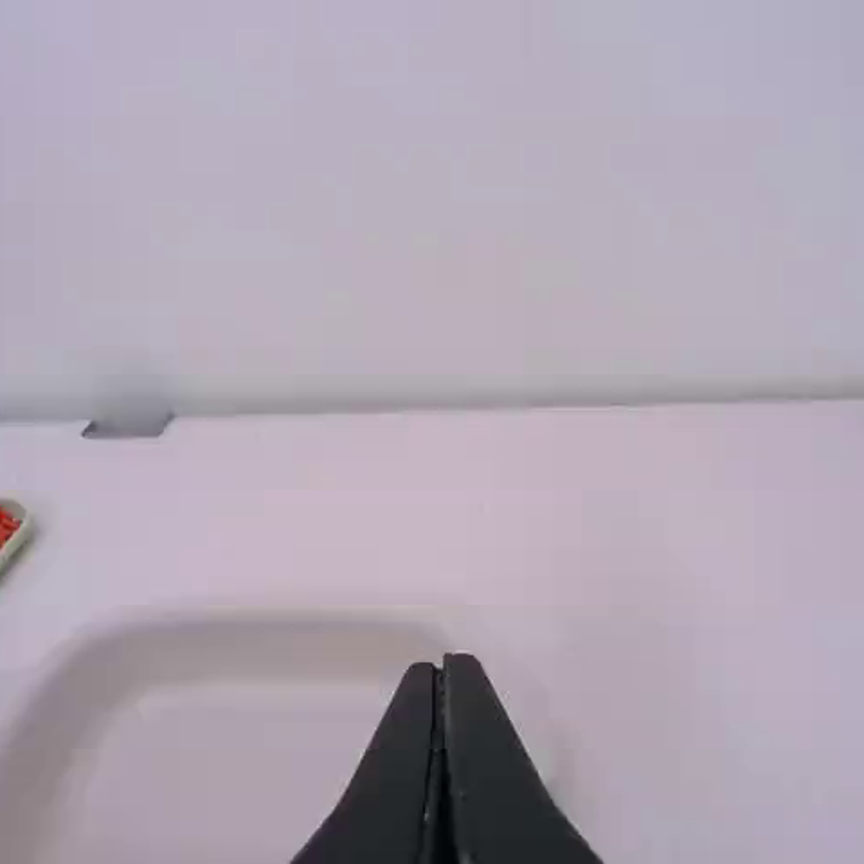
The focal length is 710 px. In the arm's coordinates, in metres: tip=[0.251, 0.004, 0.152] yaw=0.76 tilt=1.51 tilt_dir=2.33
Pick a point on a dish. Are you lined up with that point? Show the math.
Dish: pixel (220, 634)
Spot straight below the gripper: below the image
Gap right in the image ≈ -0.106 m
Gap up in the image ≈ 0.178 m
Image right, in the arm's axes = (cos(yaw), sin(yaw)) = (cos(0.76), sin(0.76)) = (0.725, 0.689)
Image up, in the arm's axes = (-sin(yaw), cos(yaw)) = (-0.689, 0.725)
Move = gap right × image right + gap up × image up = -0.106 × (0.725, 0.689) + 0.178 × (-0.689, 0.725) = (-0.199, 0.056) m
Goal = tip + move = (0.251, 0.004) + (-0.199, 0.056) = (0.052, 0.060) m
Length of the move = √((-0.199)² + 0.056²) = 0.207 m
Lined up (within 0.02 m)? 0.207 ≥ 0.02, so no
